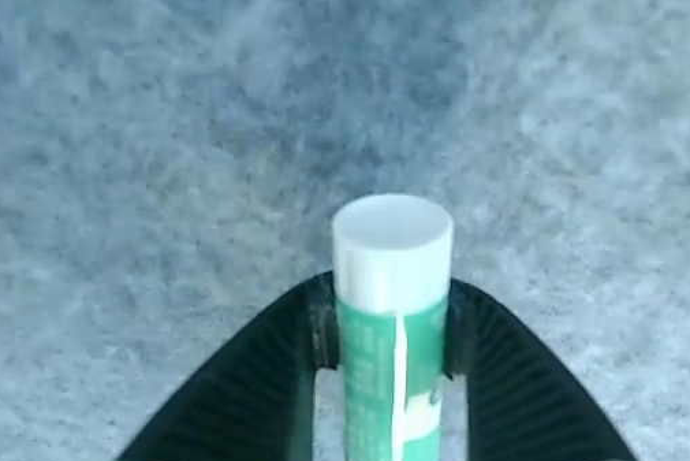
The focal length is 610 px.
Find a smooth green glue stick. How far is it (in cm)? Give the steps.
Location: (391, 238)
Edges: (340, 348), (443, 348)
Size in the image = 443 - 340 = 103 px
Actual size ≈ 1.9 cm
Distance from the camera = focal length * actual size / size in the image = 610 * 1.9 / 103 = 11.3 cm
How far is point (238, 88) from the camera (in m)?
0.118
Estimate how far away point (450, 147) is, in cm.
12.4
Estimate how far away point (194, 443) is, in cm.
8.2
